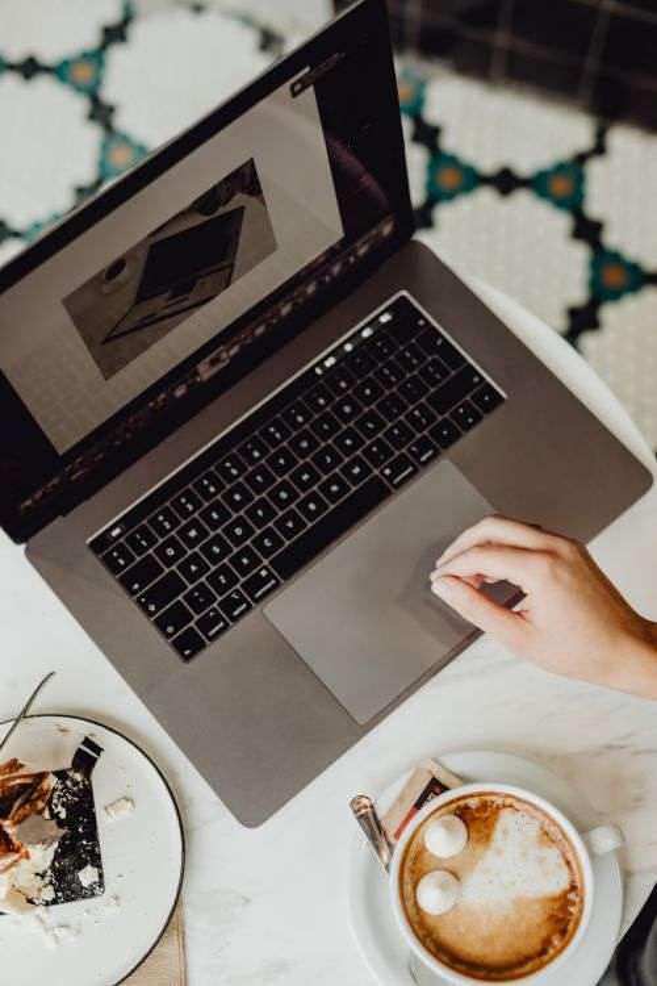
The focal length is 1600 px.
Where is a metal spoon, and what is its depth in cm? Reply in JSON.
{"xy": [372, 828], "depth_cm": 101.0}
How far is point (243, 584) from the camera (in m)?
1.037
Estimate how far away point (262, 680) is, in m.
1.027
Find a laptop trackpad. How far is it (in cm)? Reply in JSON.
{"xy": [383, 597], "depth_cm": 103.9}
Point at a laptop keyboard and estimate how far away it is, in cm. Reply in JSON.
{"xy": [294, 476], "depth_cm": 105.6}
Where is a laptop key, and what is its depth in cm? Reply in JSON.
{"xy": [330, 527], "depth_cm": 105.1}
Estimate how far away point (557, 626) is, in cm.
99.8
